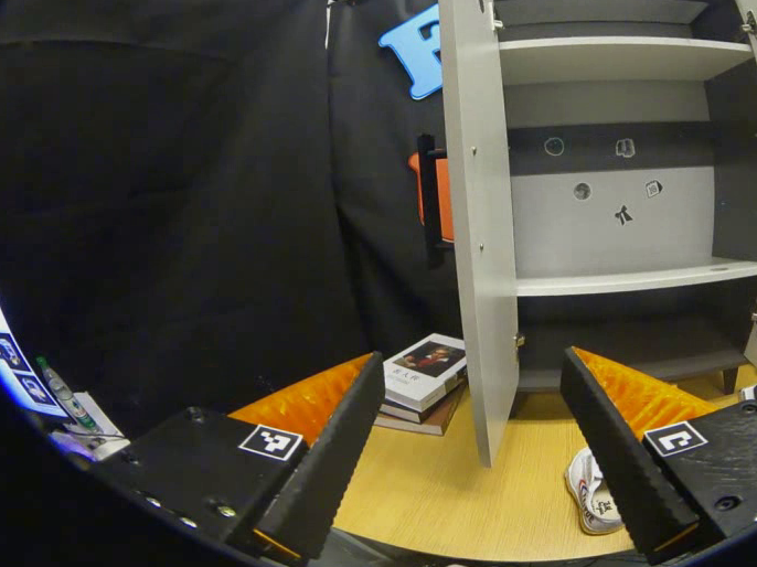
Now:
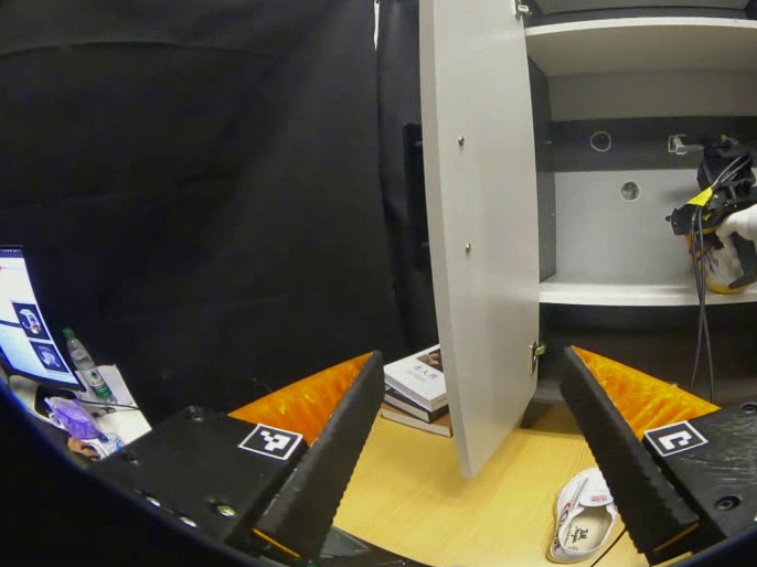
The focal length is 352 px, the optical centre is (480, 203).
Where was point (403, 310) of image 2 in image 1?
[363, 317]
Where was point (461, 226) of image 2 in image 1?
[476, 225]
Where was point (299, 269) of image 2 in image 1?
[259, 281]
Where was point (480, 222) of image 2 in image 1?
[485, 221]
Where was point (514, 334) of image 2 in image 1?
[505, 326]
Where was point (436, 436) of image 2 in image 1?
[427, 436]
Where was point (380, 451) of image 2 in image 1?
[381, 454]
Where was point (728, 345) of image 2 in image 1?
[686, 326]
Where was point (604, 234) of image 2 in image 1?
[560, 231]
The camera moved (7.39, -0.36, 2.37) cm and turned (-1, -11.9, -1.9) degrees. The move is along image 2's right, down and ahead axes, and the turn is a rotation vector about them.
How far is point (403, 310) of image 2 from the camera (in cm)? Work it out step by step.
Match in image 1: (363, 317)
Lens distortion: too large to triangulate
Estimated depth ≈ 110.3 cm
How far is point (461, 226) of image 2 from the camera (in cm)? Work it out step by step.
Match in image 1: (476, 225)
Lens distortion: small
Without the rotation = (476, 225) rotated by (1, 11.9, 1.9) degrees = (549, 220)
Disparity in x = 549 − 461 = 88 px
Pixels from centre = 549 − 480 = 69 px
Depth = (focal length × move right − pixels from centre × move ahead) ÷ disparity = (352 × 7.39 − 69 × 2.37) ÷ 88 = (2601.28 − 163.53) ÷ 88 = 2437.75 ÷ 88 = 27.7 cm
